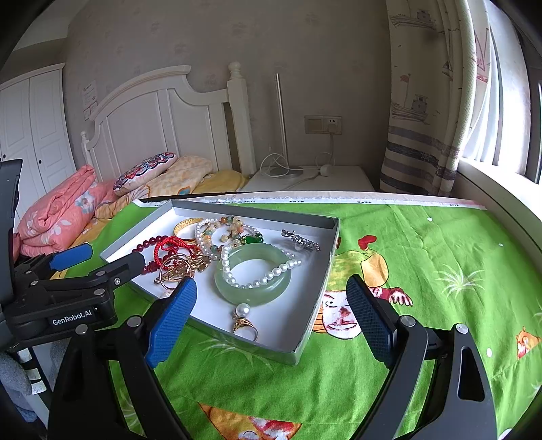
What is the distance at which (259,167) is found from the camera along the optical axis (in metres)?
1.046

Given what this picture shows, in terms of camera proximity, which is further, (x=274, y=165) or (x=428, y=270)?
(x=274, y=165)

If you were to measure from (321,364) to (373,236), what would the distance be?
18.2 centimetres

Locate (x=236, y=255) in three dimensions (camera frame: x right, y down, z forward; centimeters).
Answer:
(-4.0, 3.4, 22.6)

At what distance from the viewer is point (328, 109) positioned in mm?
838

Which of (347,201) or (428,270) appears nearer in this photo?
(428,270)

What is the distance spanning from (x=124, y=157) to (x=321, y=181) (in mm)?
1330

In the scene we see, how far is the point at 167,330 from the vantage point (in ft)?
0.231

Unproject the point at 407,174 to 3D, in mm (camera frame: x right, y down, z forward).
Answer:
(458, -166, 588)

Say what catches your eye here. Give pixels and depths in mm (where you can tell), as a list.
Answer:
- pearl strand [268, 278]
- shallow grey tray [315, 301]
- silver clip [300, 240]: 241 mm
- pale green jade bangle [253, 291]
- pearl ring [244, 322]

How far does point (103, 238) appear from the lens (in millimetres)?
316

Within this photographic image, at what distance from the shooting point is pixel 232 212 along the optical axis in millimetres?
307

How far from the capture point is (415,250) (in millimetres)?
217

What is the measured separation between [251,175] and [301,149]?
0.285 meters

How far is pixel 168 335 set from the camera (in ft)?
0.231

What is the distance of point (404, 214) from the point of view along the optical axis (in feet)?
0.942

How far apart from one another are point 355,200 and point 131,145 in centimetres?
140.3

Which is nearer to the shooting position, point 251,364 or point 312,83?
point 251,364
